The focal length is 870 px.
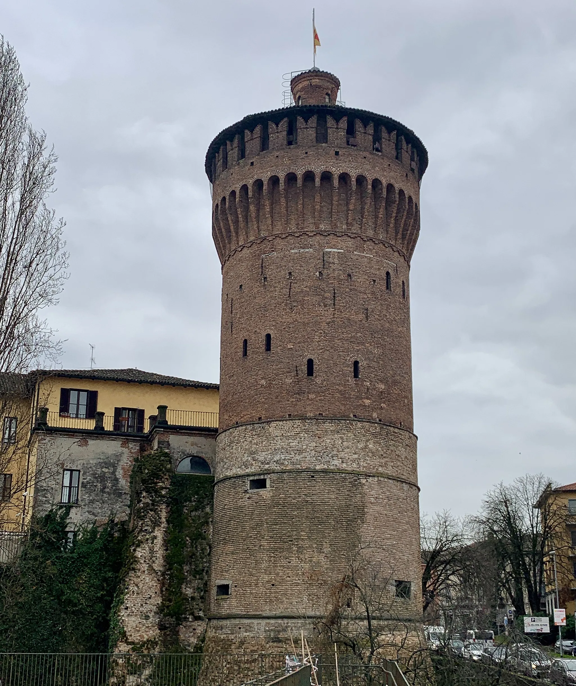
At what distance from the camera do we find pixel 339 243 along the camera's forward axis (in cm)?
2964

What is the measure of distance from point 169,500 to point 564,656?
2086 centimetres

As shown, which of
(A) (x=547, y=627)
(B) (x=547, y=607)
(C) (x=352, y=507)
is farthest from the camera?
(B) (x=547, y=607)

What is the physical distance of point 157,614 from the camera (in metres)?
29.5

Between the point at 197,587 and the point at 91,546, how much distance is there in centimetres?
451

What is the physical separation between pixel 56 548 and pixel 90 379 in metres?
9.32

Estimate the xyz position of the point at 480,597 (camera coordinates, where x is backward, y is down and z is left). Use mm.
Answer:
(-41031, 12070, -9101)

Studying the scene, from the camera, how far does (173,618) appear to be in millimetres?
29500

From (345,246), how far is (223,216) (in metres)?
5.19

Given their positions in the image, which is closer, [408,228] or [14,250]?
[14,250]

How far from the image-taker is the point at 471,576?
44.8 m

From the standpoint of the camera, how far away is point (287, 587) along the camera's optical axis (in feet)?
86.7

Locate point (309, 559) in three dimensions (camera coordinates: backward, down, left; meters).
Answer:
(-26.52, 6.64, -0.67)

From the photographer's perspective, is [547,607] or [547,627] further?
[547,607]

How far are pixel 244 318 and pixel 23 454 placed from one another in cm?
891

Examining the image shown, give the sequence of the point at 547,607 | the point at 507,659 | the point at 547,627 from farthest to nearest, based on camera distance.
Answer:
the point at 547,607
the point at 547,627
the point at 507,659

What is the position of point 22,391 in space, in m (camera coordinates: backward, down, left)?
(-24.98, 1.41, 7.64)

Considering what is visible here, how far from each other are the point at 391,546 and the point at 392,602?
1.77 m

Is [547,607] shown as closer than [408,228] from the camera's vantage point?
No

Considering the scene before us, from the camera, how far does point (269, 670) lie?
25.5m

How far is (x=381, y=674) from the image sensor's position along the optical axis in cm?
2219

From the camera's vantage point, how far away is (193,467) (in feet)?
108

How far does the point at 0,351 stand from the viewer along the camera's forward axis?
76.6 ft
